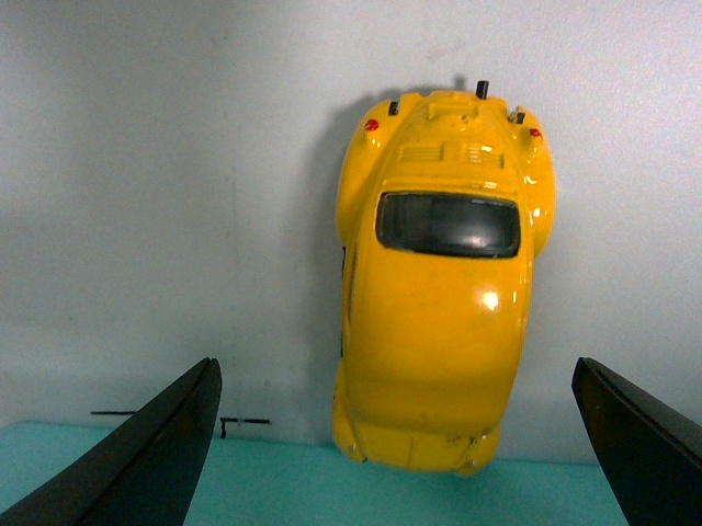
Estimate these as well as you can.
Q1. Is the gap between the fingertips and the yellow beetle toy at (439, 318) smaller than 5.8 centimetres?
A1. yes

